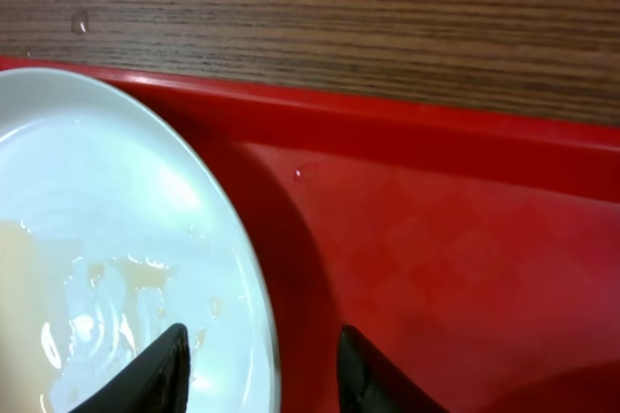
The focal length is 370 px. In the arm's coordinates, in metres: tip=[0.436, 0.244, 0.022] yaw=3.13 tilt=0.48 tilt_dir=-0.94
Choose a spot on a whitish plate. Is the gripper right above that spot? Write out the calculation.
Whitish plate: at (74, 165)
Where the gripper would land: (273, 328)
Error right in the image: about -0.076 m
Error up in the image: about 0.046 m
Image right, in the arm's axes = (cos(yaw), sin(yaw)) = (cos(3.13), sin(3.13)) = (-1.000, 0.012)
Image up, in the arm's axes = (-sin(yaw), cos(yaw)) = (-0.012, -1.000)
Move = error right * image right + error up * image up = -0.076 * (-1.000, 0.012) + 0.046 * (-0.012, -1.000) = (0.075, -0.047) m
New position = tip + move = (0.436, 0.244) + (0.075, -0.047) = (0.511, 0.197) m
Distance to move = sqrt(0.075^2 + (-0.047)^2) = 0.089 m
Lined up (within 0.02 m)? 0.089 >= 0.02, so no
